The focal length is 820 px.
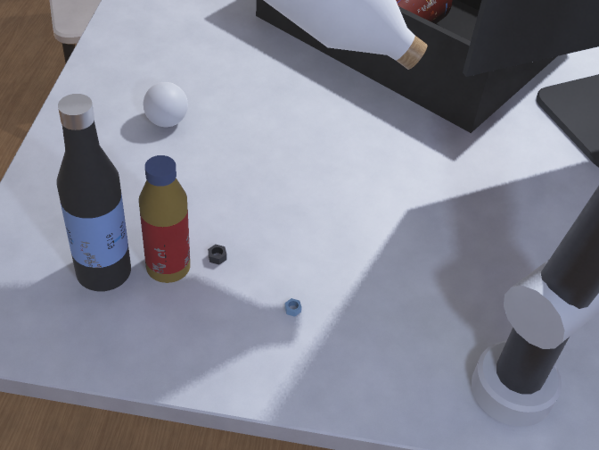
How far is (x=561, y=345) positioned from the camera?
723 mm

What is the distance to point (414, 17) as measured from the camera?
3.406 ft

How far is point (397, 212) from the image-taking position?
0.97 meters

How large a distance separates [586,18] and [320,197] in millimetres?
362

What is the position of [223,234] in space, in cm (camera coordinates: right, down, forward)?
(-8.7, 1.1, 93.1)

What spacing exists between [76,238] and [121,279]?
0.08 meters

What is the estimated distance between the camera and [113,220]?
800 mm

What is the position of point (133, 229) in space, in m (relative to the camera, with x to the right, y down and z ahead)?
(-0.190, 0.005, 0.927)

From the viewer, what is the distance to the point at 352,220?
959mm

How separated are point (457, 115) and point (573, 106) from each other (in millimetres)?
166

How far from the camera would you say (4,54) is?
8.687ft

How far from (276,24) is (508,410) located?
68.1 cm

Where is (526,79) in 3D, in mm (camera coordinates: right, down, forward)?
(313, -202, 1145)

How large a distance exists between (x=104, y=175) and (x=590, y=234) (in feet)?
1.41

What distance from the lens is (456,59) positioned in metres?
1.03

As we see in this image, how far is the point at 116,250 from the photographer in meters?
0.83

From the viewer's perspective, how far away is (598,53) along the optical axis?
4.000ft
